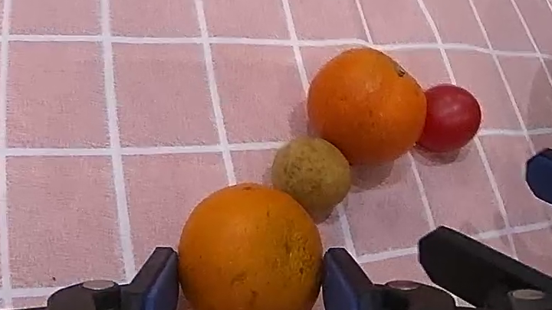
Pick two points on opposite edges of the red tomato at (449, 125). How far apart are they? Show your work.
True span ≈ 2.9 cm
Endpoints: (445, 155), (456, 86)
Apparent span = √((456 - 445)² + (155 - 86)²) = 70 px
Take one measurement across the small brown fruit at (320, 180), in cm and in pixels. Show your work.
True span ≈ 2.7 cm
Endpoints: (280, 147), (343, 198)
Apparent span = √((343 - 280)² + (198 - 147)²) = 81 px
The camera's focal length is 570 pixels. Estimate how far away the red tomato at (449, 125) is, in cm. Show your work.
Distance = focal length · true span / apparent span = 570 · 2.9 / 70 = 23.6 cm
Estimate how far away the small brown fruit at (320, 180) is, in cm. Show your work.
Distance = focal length · true span / apparent span = 570 · 2.7 / 81 = 19.0 cm
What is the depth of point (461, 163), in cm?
23.4
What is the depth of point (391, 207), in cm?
21.2
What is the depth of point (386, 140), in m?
0.19
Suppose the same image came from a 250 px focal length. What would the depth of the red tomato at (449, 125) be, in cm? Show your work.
Distance = focal length · true span / apparent span = 250 · 2.9 / 70 = 10.4 cm
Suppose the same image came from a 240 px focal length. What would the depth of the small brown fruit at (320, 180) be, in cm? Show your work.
Distance = focal length · true span / apparent span = 240 · 2.7 / 81 = 8.0 cm
